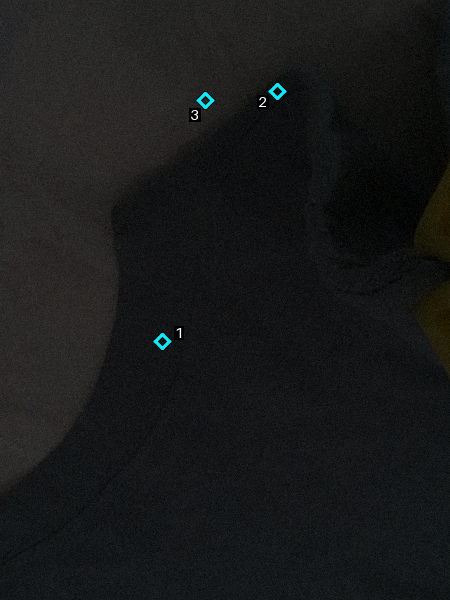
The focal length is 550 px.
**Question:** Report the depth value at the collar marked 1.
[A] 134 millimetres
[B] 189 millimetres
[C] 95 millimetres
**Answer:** B

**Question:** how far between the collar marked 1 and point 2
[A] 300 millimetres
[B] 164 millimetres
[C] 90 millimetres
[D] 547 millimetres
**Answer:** C

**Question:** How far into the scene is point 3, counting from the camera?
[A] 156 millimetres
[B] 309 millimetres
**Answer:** A

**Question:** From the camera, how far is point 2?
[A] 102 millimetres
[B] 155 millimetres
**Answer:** B

